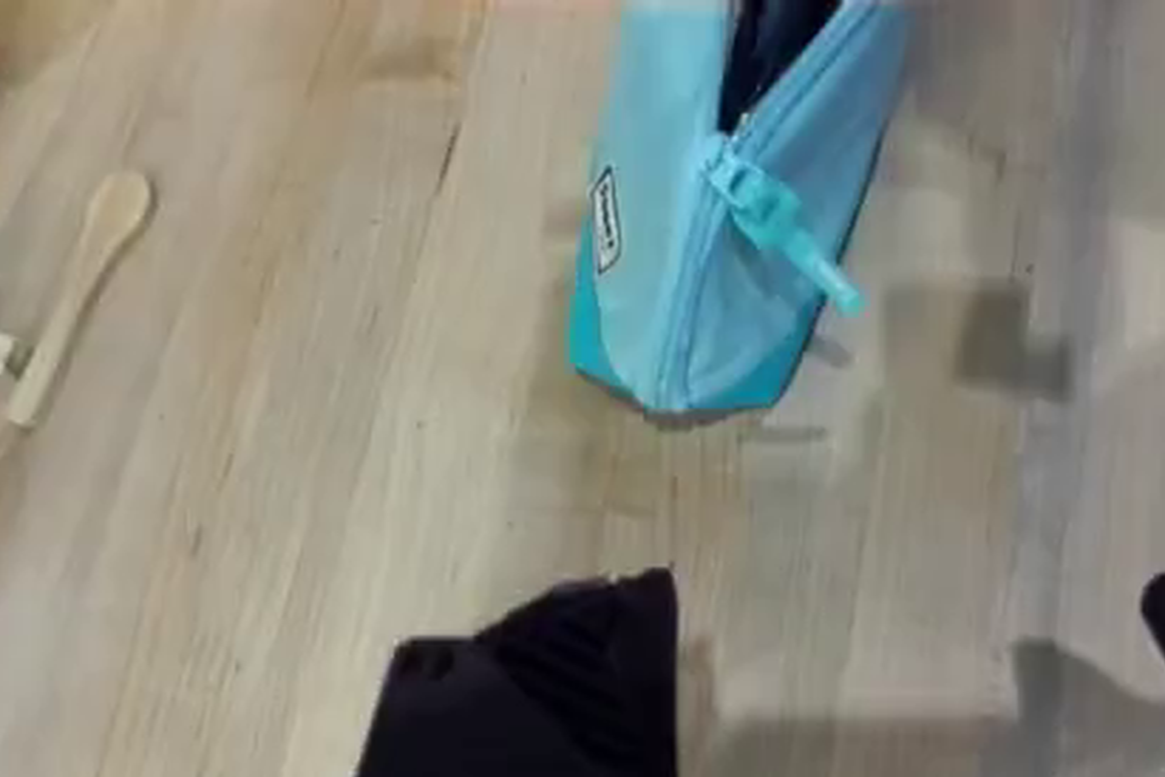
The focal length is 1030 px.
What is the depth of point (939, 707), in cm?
33.4
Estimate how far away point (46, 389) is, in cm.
39.6
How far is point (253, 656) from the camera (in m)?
0.363
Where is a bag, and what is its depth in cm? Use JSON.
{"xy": [724, 208], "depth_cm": 28.8}
